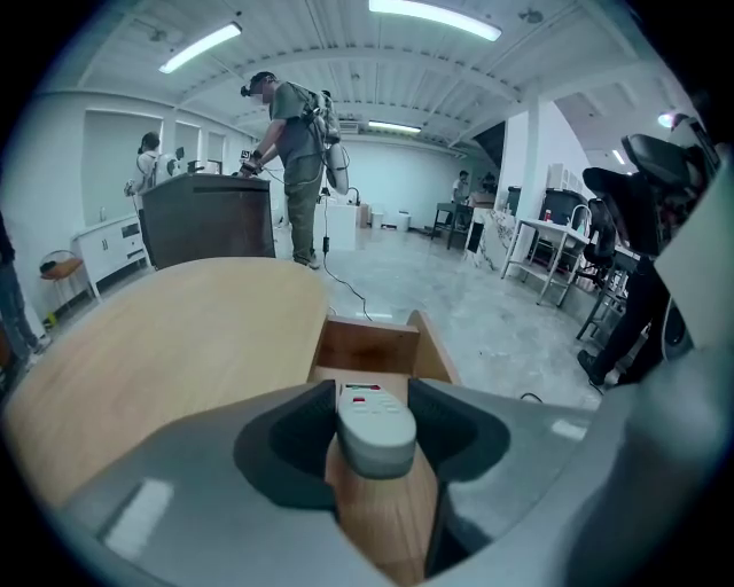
- From the camera, how far is the drawer at (368, 342)?
- Roughly 0.3 meters from the viewpoint.
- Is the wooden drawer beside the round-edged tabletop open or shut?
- The wooden drawer is open.
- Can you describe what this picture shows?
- A fisheye view from a gripper shows a wooden table up close in a bright white room, with several people standing among desks, cabinets and equipment.
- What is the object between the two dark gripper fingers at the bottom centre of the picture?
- It is a pale remote control with a red button.
